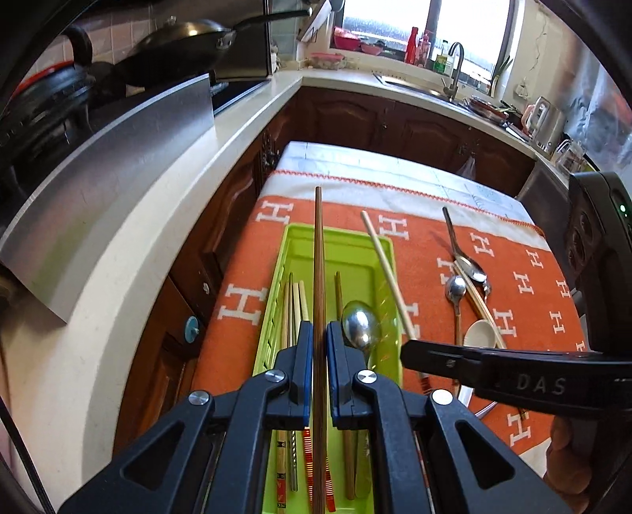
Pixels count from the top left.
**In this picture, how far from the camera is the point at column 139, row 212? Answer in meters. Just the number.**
0.187

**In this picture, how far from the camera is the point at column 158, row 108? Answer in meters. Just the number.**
0.179

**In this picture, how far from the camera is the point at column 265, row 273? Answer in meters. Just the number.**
0.274

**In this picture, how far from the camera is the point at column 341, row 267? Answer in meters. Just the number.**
0.286

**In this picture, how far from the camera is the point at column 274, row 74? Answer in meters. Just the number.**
0.661

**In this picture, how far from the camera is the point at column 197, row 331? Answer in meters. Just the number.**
0.300

